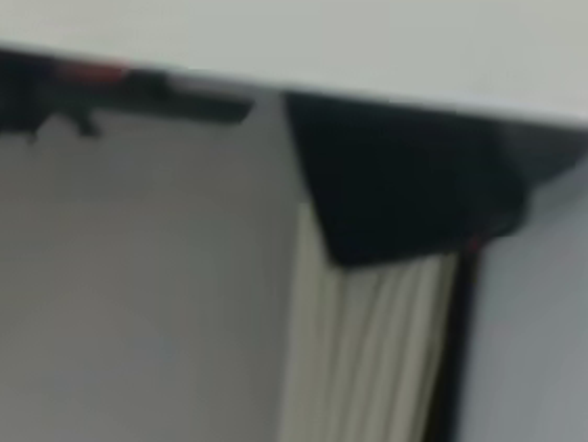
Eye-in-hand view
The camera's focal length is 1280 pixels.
**Can you tell how far the point at (126, 355) is from the camera (m)?**
About 1.45 m

**Is the point at (105, 350) nearer than 3 m to the camera or not? Yes or no?**
Yes

**What distance is there between the point at (327, 288) and the point at (126, 355) (m)?**
About 0.26 m

**closer one? the point at (327, 288) / the point at (559, 332)**
The point at (559, 332)

**What's nearer the camera in this picture, the point at (245, 424) or the point at (459, 275)?**
The point at (459, 275)

